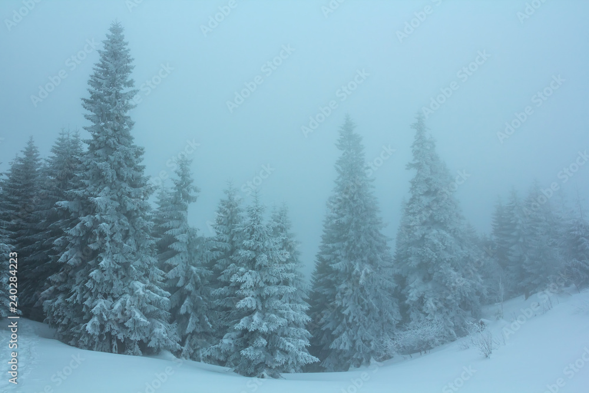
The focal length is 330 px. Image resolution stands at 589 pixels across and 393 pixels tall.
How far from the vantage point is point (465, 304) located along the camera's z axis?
85.0 ft

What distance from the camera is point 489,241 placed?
46.5 metres

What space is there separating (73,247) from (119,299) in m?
4.04

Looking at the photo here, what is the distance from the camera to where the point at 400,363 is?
21250 mm

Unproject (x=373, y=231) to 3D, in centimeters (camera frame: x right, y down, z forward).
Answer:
(621, 277, 2617)

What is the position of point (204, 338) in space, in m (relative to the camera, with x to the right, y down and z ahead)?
(-6.10, 9.58, 22.53)

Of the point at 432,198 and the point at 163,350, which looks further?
the point at 432,198

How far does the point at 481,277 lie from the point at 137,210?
27.5 m

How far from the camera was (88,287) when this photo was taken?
16797 millimetres

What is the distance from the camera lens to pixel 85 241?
59.0ft

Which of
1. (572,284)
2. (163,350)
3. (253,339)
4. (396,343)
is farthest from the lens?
(572,284)

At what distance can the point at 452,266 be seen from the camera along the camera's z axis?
25.3 meters

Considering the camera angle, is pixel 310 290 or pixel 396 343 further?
pixel 310 290

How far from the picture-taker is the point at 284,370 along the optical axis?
1655 centimetres

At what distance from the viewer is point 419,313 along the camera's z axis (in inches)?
995

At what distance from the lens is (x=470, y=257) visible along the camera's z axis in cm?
2553

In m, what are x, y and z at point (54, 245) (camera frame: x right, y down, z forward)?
(-14.21, 2.89, 19.77)

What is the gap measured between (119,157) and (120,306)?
25.9 ft

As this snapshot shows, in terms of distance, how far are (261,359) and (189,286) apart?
342 inches

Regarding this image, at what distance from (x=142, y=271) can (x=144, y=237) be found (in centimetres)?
190

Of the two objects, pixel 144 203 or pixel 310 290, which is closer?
pixel 144 203

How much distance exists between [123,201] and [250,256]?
7.76m

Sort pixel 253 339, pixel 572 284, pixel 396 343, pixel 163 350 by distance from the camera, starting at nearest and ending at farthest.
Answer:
pixel 253 339 → pixel 163 350 → pixel 396 343 → pixel 572 284
